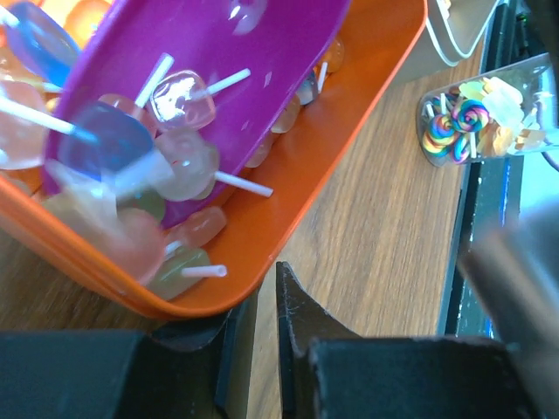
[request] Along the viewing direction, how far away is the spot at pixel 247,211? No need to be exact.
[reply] 13 cm or so.
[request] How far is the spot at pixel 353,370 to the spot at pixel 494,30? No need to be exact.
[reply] Close to 55 cm.
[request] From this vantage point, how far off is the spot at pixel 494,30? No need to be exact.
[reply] 44 cm or so.
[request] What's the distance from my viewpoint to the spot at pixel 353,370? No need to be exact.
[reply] About 3 cm from the camera.
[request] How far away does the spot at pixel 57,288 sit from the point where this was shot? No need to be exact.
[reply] Approximately 10 cm.
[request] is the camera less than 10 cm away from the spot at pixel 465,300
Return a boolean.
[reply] False
